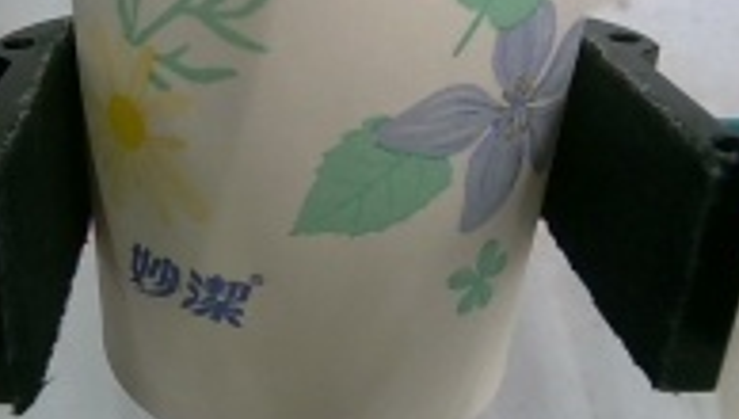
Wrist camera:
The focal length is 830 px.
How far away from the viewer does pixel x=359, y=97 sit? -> 3.1 inches.
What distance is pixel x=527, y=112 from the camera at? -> 3.5 inches.
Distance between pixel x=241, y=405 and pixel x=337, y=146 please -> 1.4 inches.
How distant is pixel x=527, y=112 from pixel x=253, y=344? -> 1.5 inches.
